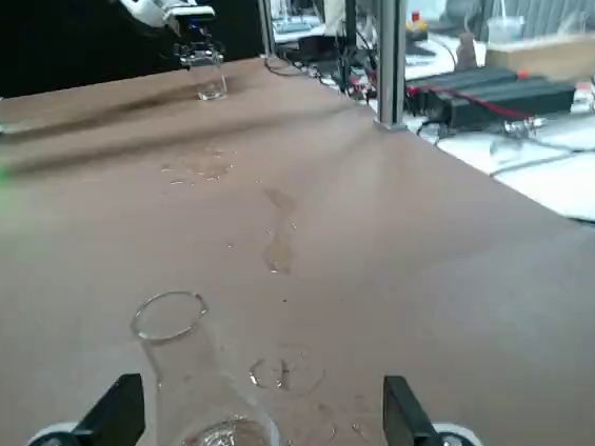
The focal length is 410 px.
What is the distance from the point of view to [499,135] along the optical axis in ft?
2.47

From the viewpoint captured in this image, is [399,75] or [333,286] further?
[399,75]

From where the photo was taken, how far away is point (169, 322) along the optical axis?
0.40m

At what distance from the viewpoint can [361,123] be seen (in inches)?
34.71

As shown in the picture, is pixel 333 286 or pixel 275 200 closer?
pixel 333 286

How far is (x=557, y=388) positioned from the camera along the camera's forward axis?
0.30 m

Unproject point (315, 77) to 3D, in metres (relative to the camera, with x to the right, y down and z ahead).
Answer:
(0.058, -0.480, 1.360)

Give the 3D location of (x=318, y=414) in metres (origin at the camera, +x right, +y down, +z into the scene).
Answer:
(0.016, 0.142, 0.297)

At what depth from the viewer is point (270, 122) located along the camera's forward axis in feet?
3.14

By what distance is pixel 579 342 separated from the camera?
33.2 centimetres

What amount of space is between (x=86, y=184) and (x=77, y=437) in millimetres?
726

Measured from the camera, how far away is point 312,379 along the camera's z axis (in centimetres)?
32.5

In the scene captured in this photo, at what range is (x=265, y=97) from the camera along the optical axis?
1.18 metres

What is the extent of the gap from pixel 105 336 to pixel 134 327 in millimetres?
27

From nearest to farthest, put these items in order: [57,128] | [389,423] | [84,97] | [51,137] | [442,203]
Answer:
[389,423] → [442,203] → [51,137] → [57,128] → [84,97]

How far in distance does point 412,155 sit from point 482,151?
0.384 feet

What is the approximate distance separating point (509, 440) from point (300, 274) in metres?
0.24

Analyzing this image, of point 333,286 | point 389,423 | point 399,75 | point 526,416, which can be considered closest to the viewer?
point 389,423

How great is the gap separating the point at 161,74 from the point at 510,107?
57.37 inches

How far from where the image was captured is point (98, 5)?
62.64 inches

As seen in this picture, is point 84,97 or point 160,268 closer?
point 160,268

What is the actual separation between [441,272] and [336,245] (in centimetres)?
12.4

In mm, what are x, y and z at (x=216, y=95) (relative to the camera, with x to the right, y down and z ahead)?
(-245, -385, 1234)
